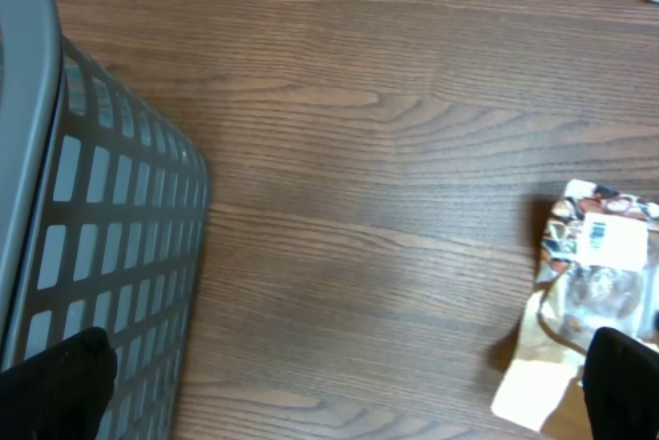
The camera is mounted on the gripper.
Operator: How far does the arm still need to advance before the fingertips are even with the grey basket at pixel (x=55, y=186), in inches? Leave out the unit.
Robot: 3.2
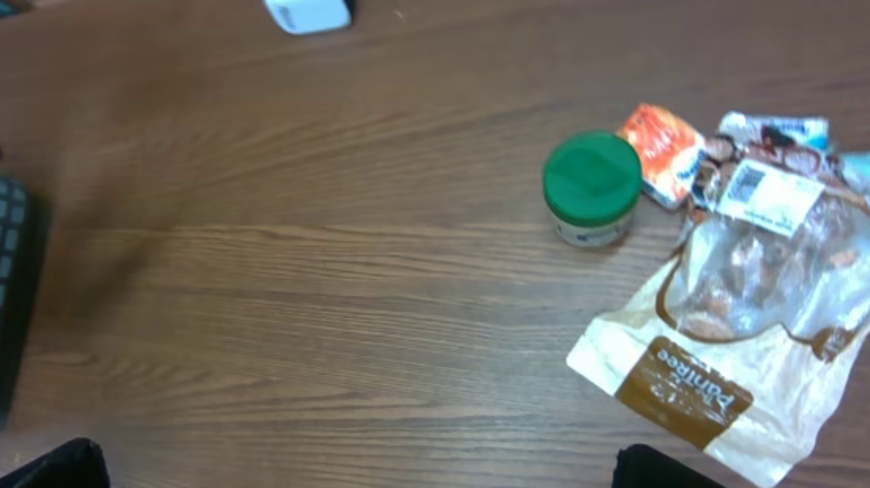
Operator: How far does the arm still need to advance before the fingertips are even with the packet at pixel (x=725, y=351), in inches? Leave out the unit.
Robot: 8.7
